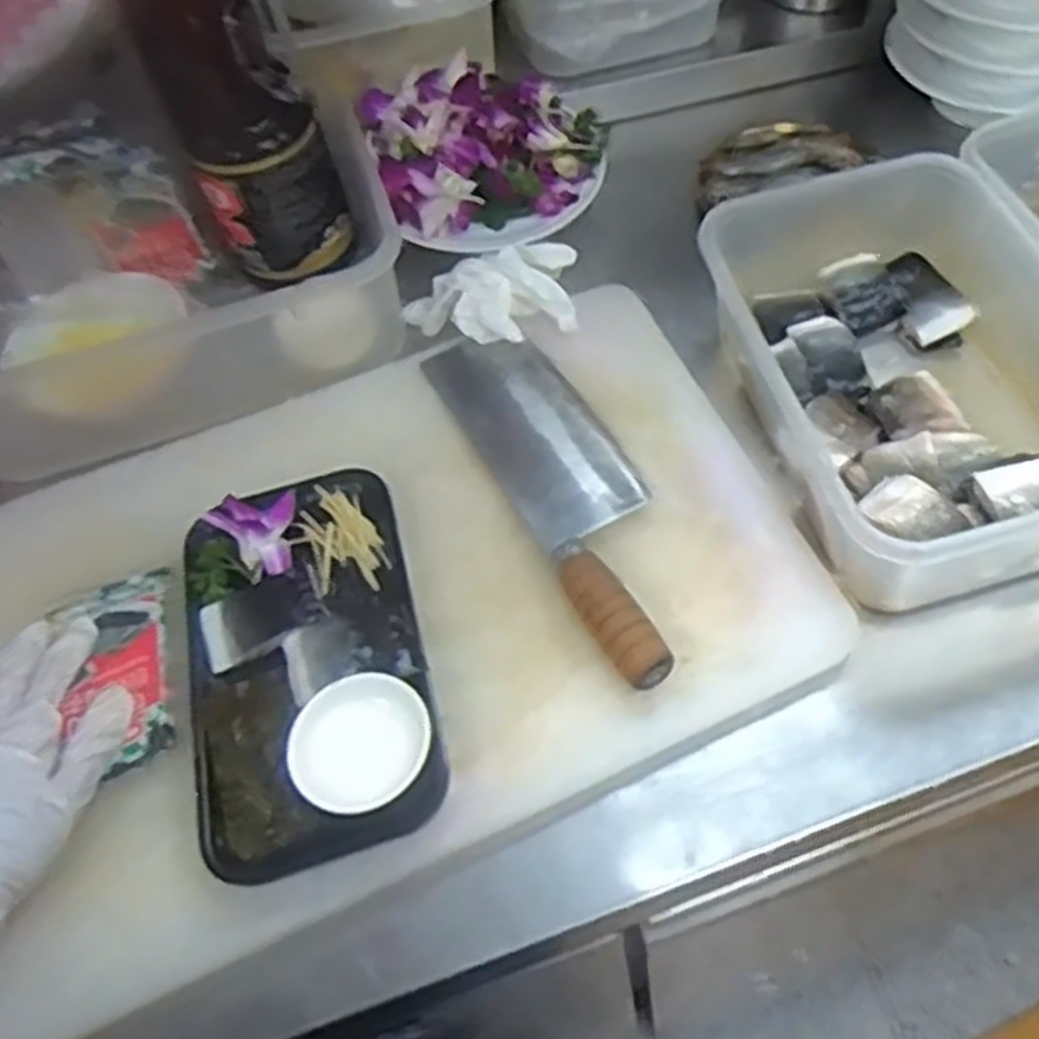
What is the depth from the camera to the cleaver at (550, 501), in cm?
66.1
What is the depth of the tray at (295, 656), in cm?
58.1
